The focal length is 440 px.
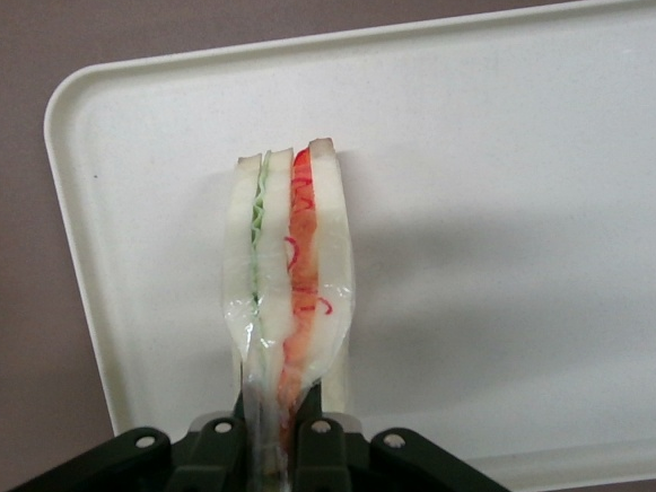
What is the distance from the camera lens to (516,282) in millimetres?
249

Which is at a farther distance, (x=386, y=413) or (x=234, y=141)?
(x=386, y=413)

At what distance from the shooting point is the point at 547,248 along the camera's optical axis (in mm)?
246

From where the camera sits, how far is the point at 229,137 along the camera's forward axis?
0.23m

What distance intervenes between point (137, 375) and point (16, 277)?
8.7cm

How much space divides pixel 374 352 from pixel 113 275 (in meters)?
0.15

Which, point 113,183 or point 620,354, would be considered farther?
point 620,354

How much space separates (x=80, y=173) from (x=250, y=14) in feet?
0.40

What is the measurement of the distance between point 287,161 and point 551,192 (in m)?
0.15

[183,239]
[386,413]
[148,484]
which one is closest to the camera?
[148,484]

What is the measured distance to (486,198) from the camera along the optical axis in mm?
240

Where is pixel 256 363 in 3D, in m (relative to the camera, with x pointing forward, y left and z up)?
(0.139, 0.023, -0.038)

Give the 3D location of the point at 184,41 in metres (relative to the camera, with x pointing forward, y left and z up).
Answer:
(0.223, 0.073, 0.105)

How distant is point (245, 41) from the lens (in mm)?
224

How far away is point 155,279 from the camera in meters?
0.24

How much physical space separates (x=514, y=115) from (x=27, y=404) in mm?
322

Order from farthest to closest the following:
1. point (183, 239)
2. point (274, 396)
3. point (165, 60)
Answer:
point (183, 239), point (165, 60), point (274, 396)

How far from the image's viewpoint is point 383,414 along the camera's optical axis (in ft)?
0.85

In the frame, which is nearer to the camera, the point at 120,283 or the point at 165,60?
the point at 165,60

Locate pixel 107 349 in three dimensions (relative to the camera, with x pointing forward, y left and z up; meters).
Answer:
(0.242, 0.124, -0.058)

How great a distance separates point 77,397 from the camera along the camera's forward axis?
254 mm

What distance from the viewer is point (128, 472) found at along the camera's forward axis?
0.10 metres

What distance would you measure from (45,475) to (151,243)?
15.8 centimetres
